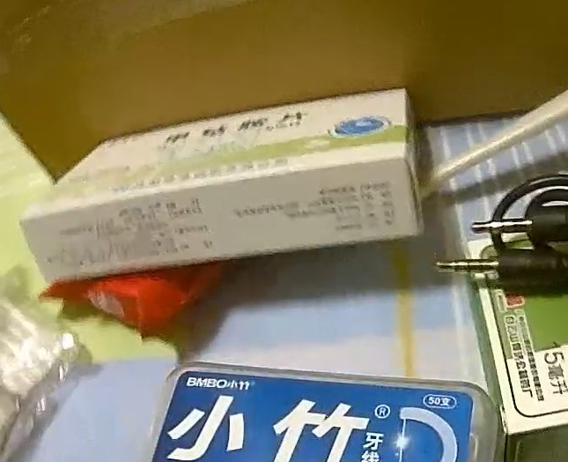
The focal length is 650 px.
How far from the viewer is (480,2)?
0.191 m

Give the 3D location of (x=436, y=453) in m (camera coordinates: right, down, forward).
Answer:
(0.027, 0.038, 0.108)

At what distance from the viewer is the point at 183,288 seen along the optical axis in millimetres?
199

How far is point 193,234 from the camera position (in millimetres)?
184

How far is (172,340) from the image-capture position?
20.9 cm

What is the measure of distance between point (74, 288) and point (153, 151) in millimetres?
52

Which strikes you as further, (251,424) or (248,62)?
(248,62)

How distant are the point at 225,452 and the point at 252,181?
0.260ft

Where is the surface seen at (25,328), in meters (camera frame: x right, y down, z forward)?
(-0.089, 0.031, 0.213)

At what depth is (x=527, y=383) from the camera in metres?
0.139

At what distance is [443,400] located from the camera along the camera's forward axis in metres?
0.113

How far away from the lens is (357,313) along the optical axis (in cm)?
19.6

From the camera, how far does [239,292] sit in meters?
0.213

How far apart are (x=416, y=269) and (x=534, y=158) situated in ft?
0.199

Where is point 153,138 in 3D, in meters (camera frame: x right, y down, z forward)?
(-0.046, -0.034, 0.233)

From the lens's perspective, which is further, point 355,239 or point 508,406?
point 355,239

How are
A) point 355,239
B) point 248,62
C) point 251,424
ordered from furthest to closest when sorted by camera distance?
point 248,62 > point 355,239 > point 251,424

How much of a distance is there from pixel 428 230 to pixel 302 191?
55mm

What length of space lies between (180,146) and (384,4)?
7.9 centimetres

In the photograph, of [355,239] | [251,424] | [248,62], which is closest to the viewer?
[251,424]

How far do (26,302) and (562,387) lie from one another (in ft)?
0.610

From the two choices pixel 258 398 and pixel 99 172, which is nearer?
pixel 258 398

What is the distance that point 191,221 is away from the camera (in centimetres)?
18.2
